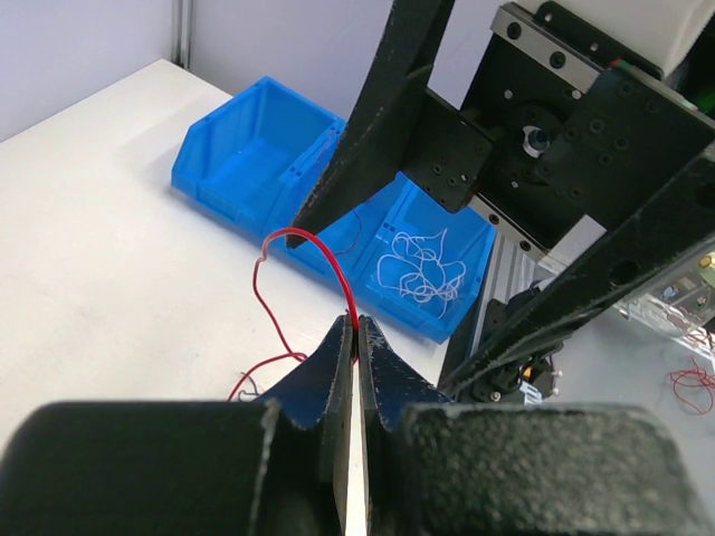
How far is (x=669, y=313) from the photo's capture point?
85.5cm

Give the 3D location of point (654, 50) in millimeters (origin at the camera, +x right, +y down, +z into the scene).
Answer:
(96, -73, 141)

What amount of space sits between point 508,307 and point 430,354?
0.146m

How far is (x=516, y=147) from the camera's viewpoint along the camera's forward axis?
0.197 m

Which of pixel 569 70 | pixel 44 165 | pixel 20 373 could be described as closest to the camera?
pixel 569 70

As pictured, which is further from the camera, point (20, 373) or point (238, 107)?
point (238, 107)

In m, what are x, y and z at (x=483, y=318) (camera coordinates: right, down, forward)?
(0.202, 0.072, 0.719)

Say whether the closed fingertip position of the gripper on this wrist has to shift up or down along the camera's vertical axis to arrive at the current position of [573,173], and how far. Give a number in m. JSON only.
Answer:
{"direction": "up", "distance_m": 0.056}

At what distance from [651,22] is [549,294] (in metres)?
0.093

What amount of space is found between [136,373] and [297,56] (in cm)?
61.3

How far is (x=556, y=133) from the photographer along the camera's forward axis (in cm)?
17.8

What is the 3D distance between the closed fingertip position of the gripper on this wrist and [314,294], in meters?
0.491

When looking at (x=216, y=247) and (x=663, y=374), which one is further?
(x=663, y=374)

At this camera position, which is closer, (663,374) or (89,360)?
(89,360)

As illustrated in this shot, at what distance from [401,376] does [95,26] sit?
0.801 m

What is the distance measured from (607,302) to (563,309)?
1.8 centimetres

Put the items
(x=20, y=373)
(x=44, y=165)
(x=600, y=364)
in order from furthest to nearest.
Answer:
1. (x=600, y=364)
2. (x=44, y=165)
3. (x=20, y=373)

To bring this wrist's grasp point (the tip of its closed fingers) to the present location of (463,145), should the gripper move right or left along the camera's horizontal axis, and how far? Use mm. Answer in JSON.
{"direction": "right", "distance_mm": 48}

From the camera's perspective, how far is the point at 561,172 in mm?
170

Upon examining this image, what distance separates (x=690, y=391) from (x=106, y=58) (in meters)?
1.171

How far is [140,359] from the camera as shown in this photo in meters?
0.500

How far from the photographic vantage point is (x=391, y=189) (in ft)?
2.491

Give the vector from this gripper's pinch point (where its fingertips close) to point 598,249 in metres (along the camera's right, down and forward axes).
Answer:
(0.083, -0.026, -0.001)

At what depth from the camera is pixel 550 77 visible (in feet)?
0.563

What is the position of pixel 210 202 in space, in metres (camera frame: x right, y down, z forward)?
(-0.215, -0.103, 0.628)

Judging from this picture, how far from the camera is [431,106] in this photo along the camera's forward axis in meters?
0.199

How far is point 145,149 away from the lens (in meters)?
0.685
